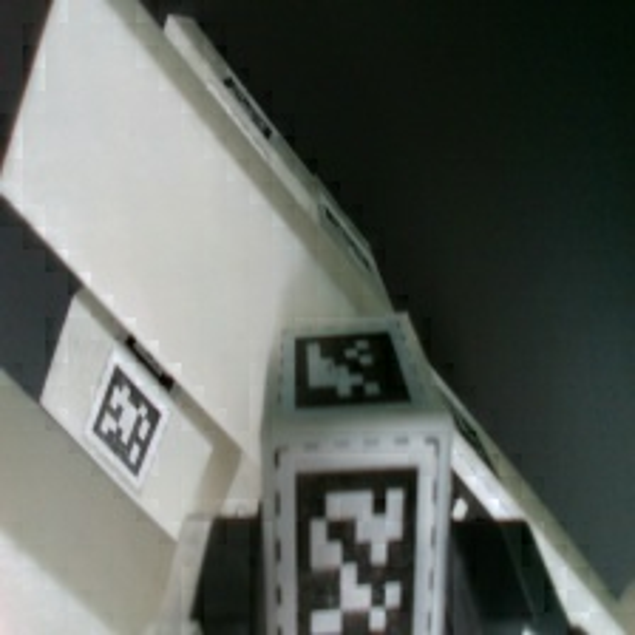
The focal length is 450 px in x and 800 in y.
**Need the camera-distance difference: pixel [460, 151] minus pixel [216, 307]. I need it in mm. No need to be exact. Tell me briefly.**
96 mm more distance.

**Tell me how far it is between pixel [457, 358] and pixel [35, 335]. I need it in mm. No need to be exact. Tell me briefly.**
That's roughly 196 mm.

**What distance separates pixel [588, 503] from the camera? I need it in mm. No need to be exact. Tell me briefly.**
Estimated at 227 mm.

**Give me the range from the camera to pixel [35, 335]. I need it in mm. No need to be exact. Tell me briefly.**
I'd say 205 mm.

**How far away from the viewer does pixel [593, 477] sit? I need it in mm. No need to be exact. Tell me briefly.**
Pixel [593, 477] sits about 224 mm away.

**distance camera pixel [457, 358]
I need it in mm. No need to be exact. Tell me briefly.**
Estimated at 213 mm.

